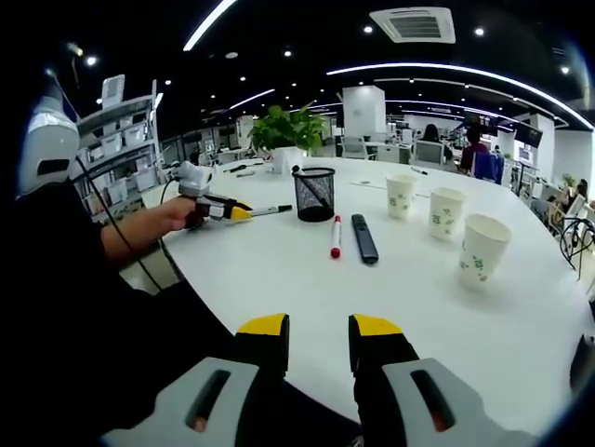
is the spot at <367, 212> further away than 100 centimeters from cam No.
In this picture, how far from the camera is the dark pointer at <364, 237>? 30.7 centimeters.
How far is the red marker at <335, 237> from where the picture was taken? 32.3 centimeters.
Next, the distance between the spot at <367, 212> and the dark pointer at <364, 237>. 13.9 centimeters.
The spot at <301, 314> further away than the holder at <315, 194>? No.
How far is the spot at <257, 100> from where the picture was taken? 531.6 centimeters.
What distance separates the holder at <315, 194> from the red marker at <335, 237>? 10.1 centimeters.
